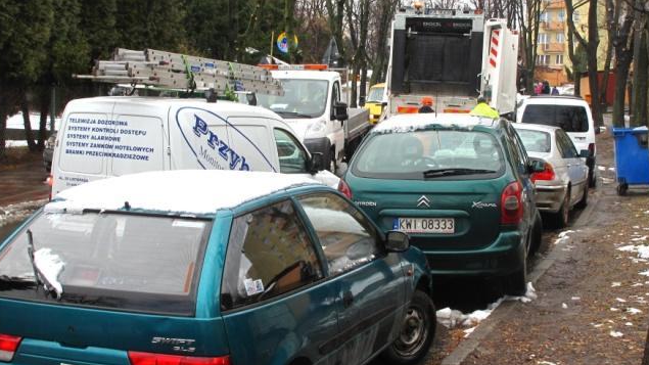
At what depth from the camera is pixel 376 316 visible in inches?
206

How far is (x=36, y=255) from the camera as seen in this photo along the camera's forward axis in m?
4.07

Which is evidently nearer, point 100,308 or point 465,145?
point 100,308

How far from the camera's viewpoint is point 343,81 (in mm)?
19891

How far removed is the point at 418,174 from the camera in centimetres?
776

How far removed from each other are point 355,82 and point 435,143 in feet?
70.1

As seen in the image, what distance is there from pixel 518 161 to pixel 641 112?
15474mm

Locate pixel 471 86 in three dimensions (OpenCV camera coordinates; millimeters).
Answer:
(3052, -1992, 16859)

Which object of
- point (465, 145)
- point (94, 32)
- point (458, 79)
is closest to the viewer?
point (465, 145)

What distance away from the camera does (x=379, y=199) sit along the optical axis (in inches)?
302

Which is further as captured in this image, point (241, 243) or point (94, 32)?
point (94, 32)

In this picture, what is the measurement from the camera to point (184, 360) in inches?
142

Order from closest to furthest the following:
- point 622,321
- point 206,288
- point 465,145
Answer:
point 206,288 < point 622,321 < point 465,145

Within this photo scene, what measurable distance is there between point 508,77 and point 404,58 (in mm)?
2623

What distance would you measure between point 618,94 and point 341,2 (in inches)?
415

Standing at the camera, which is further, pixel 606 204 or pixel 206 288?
pixel 606 204

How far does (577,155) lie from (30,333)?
38.5ft

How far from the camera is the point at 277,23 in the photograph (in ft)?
120

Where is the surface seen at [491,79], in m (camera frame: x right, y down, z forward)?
(3.42, -2.12, 16.66)

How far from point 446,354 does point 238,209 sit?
2.95 meters

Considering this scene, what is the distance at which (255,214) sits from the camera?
4.23 meters

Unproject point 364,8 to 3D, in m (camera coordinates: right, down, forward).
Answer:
(1.80, -7.82, 36.69)

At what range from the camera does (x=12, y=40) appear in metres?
17.7
